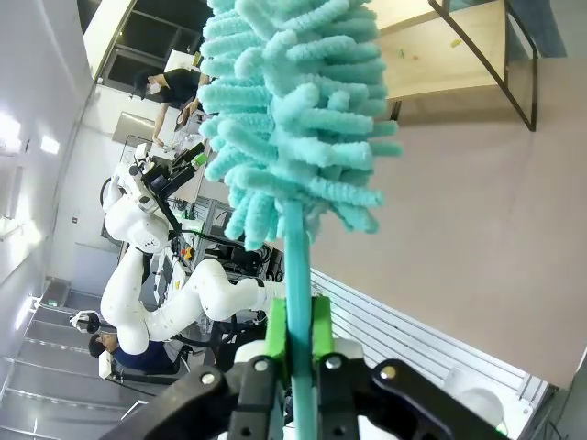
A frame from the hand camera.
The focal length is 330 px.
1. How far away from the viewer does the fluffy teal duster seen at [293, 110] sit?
0.103 meters
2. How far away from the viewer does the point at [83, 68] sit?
4.040 meters
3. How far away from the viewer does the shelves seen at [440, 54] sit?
0.524 meters
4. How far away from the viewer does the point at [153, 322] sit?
1.035 meters
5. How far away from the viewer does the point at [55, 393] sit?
2.647 meters
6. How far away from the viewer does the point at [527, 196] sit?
0.494 meters
